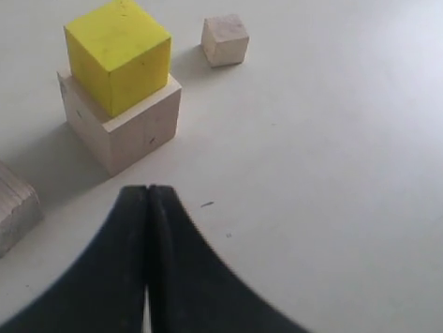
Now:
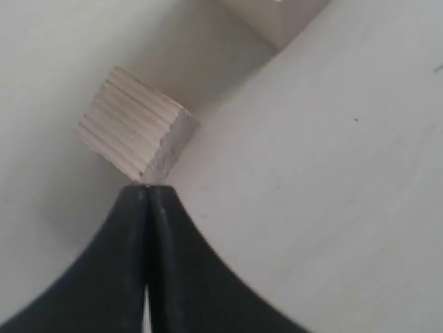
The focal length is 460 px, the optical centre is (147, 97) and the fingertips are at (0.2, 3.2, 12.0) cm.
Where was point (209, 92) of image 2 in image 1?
[57, 196]
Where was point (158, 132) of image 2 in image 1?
[12, 204]
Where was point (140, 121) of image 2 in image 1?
[1, 194]
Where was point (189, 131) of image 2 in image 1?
[34, 220]
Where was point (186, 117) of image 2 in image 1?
[36, 203]
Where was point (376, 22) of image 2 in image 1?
[174, 171]
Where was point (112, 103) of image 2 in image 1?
out of view
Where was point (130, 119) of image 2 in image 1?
out of view
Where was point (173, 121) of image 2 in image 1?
[25, 198]
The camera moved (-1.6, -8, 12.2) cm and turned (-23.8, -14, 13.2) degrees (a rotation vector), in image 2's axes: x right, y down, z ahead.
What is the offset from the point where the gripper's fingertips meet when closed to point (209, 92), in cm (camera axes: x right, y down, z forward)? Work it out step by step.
Same point in image 1: (57, 196)
Lens distortion: small
Without the rotation = (57, 196) rotated by (23.8, 14, -13.2) degrees = (174, 7)
Shift in y = 7 - 92 = -85 px
Pixels from centre = 7 - 97 = -90 px
Depth = (focal length × move down - pixels from centre × move ahead) / shift = (460 × (-8) - (-90) × 12.2) / (-85) = (-3680 - (-1098)) / (-85) = -2582 / (-85) = 30.4 cm
Right of the camera = (x - centre x) × depth / focal length = (209 - 147) × 30.4 / 460 = 4.1 cm
Down from the camera = (y - centre y) × depth / focal length = (92 - 97) × 30.4 / 460 = -0.3 cm
Offset = (right, down, depth) - fingertips = (4.1, -0.3, 30.4) - (0.2, 3.2, 12.0) = (3.9, -3.5, 18.4) cm
Between the fingers? no
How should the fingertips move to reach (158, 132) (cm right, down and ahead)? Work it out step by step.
Same point in image 1: (12, 204)
Lens distortion: small
Without the rotation = (12, 204) rotated by (23.8, 14, -13.2) degrees = (135, 24)
Shift in y = 24 - 132 = -108 px
Pixels from centre = 24 - 97 = -73 px
Depth = (focal length × move down - pixels from centre × move ahead) / shift = (460 × (-8) - (-73) × 12.2) / (-108) = (-3680 - (-890.6)) / (-108) = -2789.4 / (-108) = 25.8 cm
Right of the camera = (x - centre x) × depth / focal length = (158 - 147) × 25.8 / 460 = 0.6 cm
Down from the camera = (y - centre y) × depth / focal length = (132 - 97) × 25.8 / 460 = 2.0 cm
Offset = (right, down, depth) - fingertips = (0.6, 2.0, 25.8) - (0.2, 3.2, 12.0) = (0.4, -1.2, 13.8) cm
Between the fingers? no
